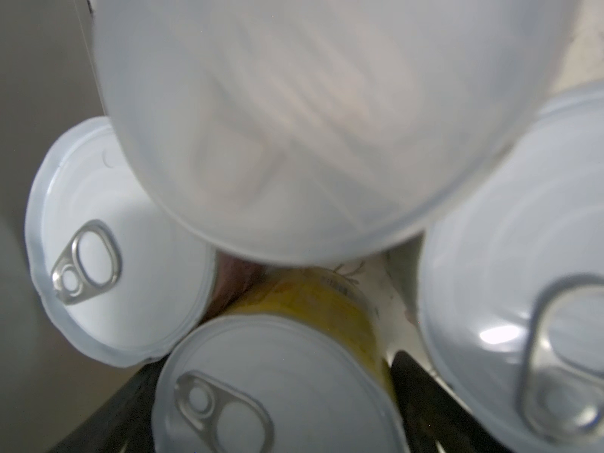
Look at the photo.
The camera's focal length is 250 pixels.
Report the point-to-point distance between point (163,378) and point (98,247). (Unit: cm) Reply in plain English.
Somewhere around 4.4cm.
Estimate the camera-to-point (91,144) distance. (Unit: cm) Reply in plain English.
The camera is 7.6cm from point (91,144).
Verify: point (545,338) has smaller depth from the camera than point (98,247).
yes
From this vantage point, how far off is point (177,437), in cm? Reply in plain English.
The camera is 7.2cm from point (177,437).
